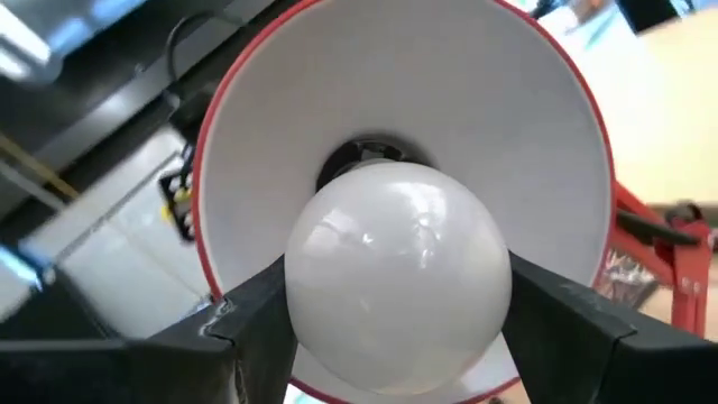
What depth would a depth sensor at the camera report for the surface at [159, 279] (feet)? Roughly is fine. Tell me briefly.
Roughly 9 feet.
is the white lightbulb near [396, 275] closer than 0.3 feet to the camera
yes
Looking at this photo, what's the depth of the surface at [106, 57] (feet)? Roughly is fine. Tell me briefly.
About 9 feet.
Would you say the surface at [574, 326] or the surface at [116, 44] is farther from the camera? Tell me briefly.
The surface at [116, 44], by depth.
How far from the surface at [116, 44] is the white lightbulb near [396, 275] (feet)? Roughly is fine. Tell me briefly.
About 12 feet, straight-line.
